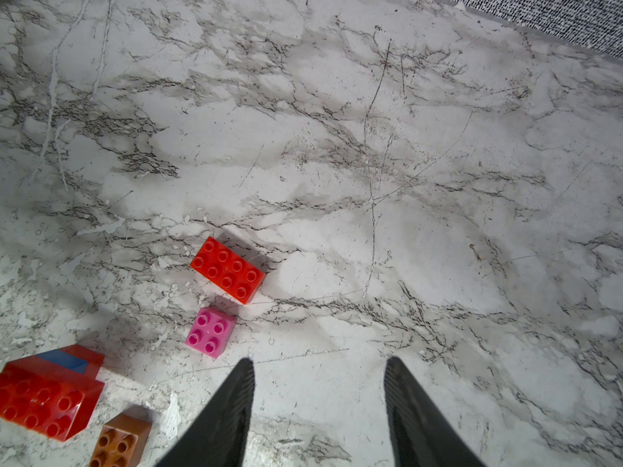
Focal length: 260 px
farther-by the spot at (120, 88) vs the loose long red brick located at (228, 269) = 5.6 cm
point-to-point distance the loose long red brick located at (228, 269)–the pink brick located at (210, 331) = 5.3 cm
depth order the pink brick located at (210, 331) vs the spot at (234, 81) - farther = The spot at (234, 81)
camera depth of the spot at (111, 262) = 27.2 cm
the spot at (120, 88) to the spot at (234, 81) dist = 13.1 cm
